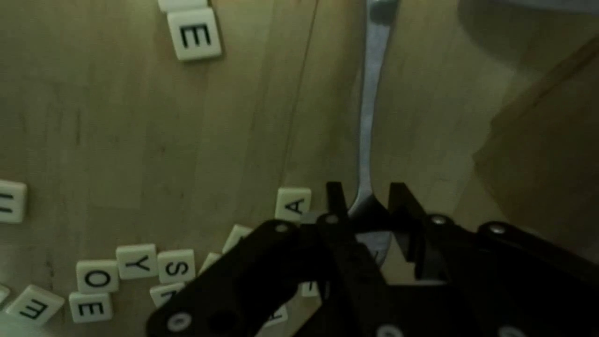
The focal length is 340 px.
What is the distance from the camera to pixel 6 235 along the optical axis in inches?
6.31

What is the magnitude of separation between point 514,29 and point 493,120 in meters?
0.050

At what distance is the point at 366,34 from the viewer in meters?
0.148

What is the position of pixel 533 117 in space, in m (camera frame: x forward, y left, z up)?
(0.206, -0.139, 0.032)

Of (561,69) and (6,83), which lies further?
(561,69)

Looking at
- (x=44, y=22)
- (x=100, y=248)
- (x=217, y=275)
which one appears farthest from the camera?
(x=100, y=248)

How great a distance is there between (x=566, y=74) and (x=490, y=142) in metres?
0.057

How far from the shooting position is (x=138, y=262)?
0.179 meters

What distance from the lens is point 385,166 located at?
0.197 m

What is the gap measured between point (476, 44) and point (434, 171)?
0.073 metres

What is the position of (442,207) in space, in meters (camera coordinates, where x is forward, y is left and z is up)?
(0.221, -0.090, -0.024)

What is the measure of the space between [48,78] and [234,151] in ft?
0.266

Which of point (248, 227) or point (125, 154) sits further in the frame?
point (248, 227)

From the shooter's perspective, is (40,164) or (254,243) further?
(40,164)

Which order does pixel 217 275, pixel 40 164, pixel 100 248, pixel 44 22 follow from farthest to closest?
pixel 100 248, pixel 40 164, pixel 44 22, pixel 217 275

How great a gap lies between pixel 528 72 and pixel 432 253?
0.472ft

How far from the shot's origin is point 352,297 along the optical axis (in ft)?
0.262

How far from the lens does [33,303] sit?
0.572 feet

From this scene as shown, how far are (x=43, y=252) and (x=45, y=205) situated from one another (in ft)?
0.088

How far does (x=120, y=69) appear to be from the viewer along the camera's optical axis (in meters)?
0.144

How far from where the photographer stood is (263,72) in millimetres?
159

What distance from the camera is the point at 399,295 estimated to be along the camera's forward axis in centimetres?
8.8

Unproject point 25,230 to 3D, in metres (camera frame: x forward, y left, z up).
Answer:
(0.161, 0.130, -0.028)
